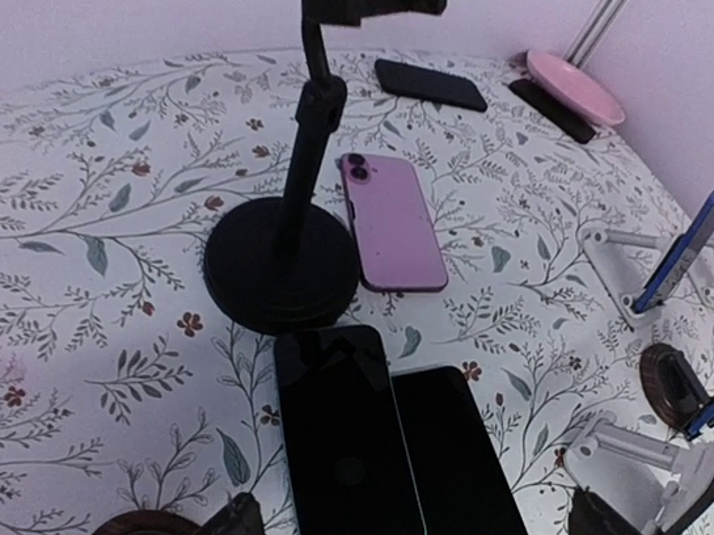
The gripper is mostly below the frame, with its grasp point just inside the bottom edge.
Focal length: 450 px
TCP correction for the phone stand at (657, 505): Right 20.4cm, down 21.0cm
Euclidean distance to the blue-edged phone at (685, 249) from fingertips: 36.4cm
remaining fingertip advance to the phone stand at (657, 505): 14.2cm
